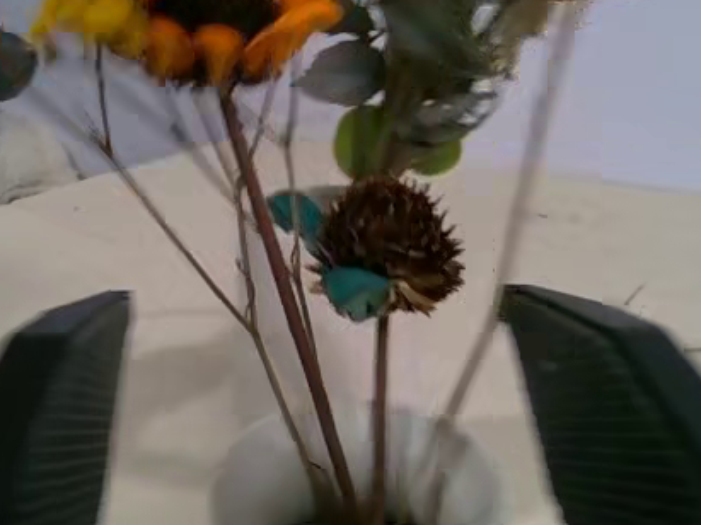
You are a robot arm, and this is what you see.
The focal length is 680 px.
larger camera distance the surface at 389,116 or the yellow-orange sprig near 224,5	The surface at 389,116
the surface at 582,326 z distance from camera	8.6 centimetres
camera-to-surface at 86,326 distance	8.0 centimetres
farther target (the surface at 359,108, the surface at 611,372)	The surface at 359,108
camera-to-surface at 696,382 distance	7.4 centimetres
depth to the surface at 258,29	15.9 centimetres
